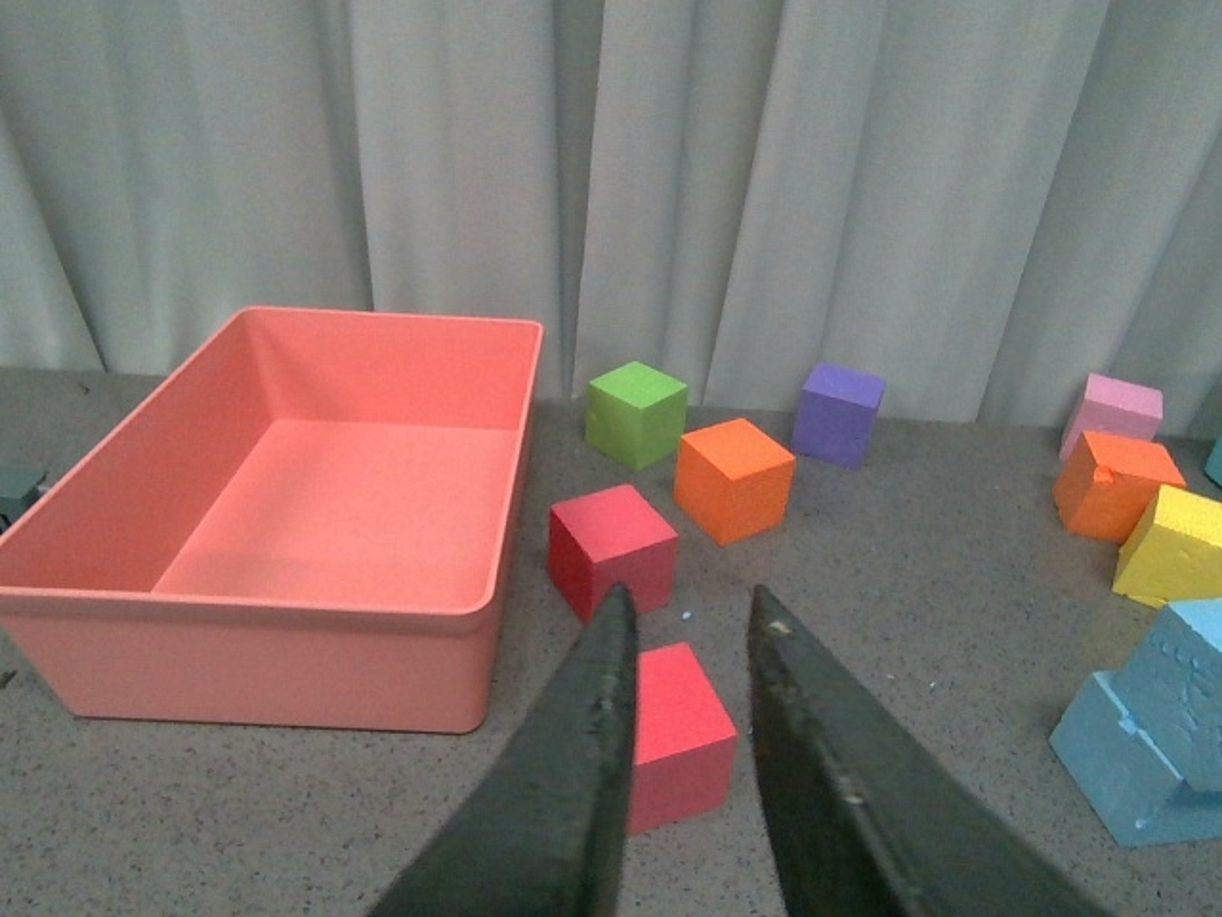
Which has the larger distance to the camera, the purple cube near <837, 409> or the blue block near <1135, 788>? -> the purple cube
The purple cube near <837, 409>: how wide? Report lengths in cm. Round it. Say it as you would aloud. -> six centimetres
Could you tell me whether the orange cube near <736, 472> would fit into a gap 3.9 centimetres wide? -> nope
Say which is nearer to the lens: the pink cube near <684, 726> or the orange cube near <736, 472>. -> the pink cube
